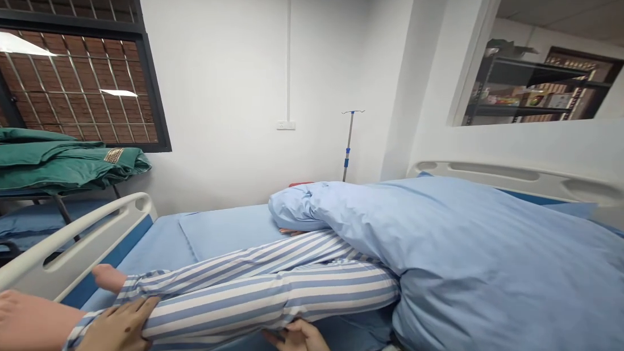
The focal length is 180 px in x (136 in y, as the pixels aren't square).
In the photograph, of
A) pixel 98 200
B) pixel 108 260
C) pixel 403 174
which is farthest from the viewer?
pixel 403 174

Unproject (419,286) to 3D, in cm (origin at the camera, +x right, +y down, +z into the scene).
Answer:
(21.9, 30.8, 43.0)

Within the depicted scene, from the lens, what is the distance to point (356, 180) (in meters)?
1.817

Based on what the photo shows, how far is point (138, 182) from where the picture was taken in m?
1.257

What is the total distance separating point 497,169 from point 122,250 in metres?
2.208

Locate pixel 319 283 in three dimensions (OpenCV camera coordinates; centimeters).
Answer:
(1.3, 30.8, 39.5)

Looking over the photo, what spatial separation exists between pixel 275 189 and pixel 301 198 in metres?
0.969

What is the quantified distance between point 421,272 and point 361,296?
0.145m

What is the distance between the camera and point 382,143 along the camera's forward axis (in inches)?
63.29

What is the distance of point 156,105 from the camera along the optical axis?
3.621 ft

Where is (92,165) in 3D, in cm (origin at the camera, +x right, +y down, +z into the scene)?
(-126.7, -7.5, 78.2)

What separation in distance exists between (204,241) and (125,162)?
0.922m

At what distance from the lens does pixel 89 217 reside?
45.0cm

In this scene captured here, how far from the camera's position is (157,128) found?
1.183 m

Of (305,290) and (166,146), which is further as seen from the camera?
(166,146)

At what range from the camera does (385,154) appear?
1649 millimetres

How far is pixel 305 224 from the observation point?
79.5 centimetres

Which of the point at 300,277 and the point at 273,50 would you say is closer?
the point at 300,277

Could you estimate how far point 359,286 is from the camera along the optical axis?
1.445 feet

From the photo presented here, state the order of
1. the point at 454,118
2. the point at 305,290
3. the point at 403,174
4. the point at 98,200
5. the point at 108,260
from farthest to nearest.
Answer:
the point at 403,174
the point at 454,118
the point at 98,200
the point at 108,260
the point at 305,290

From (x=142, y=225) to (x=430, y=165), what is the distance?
80.45 inches

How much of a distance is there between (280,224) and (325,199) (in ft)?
1.114

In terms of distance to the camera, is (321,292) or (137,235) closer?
(321,292)
